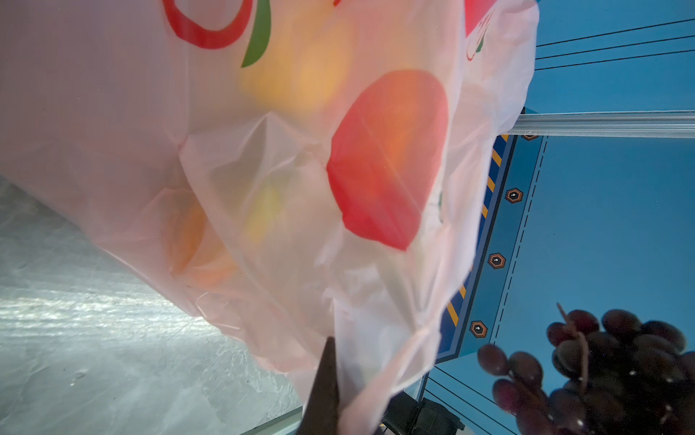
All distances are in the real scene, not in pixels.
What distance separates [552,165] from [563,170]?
0.092 ft

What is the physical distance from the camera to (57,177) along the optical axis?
117mm

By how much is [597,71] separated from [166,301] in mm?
835

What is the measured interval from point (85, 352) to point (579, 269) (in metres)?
0.916

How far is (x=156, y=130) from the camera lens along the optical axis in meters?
0.139

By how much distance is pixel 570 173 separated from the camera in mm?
695

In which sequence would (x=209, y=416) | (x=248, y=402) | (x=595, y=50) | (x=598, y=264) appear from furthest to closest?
1. (x=598, y=264)
2. (x=595, y=50)
3. (x=248, y=402)
4. (x=209, y=416)

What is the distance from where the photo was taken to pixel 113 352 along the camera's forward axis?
0.491 feet

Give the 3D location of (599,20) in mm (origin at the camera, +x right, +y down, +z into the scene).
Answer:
(471, -329, 441)

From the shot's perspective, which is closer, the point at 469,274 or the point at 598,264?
the point at 598,264

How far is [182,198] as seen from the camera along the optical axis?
0.508ft

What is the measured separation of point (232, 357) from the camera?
8.51 inches

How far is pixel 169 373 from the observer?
17.9 centimetres

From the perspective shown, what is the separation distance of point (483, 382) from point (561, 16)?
0.830 meters

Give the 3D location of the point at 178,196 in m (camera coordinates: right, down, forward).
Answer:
(-0.102, -0.011, 0.153)

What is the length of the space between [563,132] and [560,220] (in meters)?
0.231

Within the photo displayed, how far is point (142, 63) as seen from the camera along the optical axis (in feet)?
0.427

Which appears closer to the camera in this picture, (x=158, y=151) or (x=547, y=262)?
(x=158, y=151)

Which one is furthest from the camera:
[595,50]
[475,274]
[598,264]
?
[475,274]

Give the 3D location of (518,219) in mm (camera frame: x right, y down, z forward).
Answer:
(548, 14, 749)

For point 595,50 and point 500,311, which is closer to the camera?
point 595,50

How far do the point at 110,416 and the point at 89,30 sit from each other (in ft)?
0.687

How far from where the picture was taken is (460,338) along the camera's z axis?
2.454 feet
